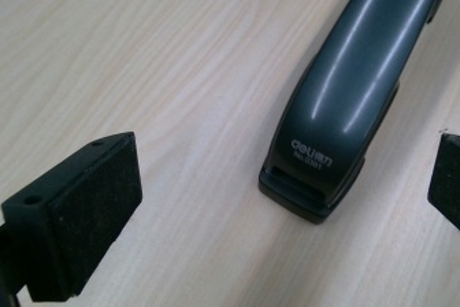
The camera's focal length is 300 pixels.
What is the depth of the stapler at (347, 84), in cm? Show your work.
Real span ≈ 4.2 cm
Endpoints: (308, 66), (389, 104)
Span in the image = √((389 − 308)² + (104 − 66)²) = 89 px
Distance from the camera = focal length × real span / span in the image = 300 × 4.2 / 89 = 14.2 cm
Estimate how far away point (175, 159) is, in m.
0.193
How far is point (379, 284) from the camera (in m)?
0.161
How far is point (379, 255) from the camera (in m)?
0.166
